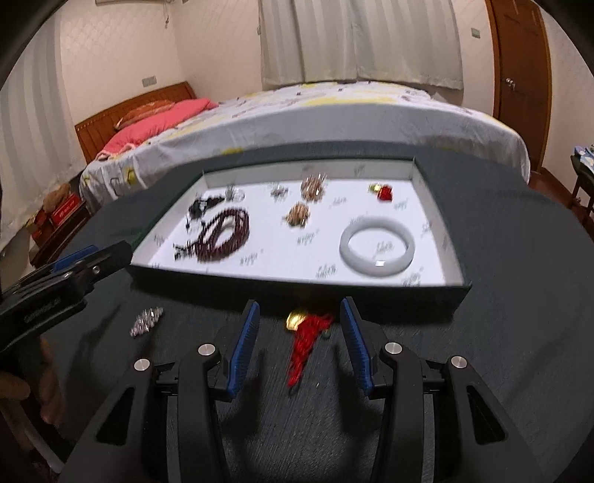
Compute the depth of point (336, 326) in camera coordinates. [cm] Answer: 15.4 cm
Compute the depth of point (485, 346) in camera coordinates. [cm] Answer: 11.3 cm
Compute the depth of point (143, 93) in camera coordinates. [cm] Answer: 123.1 cm
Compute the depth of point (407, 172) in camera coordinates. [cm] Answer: 27.1 cm
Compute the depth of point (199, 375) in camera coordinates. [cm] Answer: 6.2 cm
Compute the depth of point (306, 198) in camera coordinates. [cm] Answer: 27.6 cm
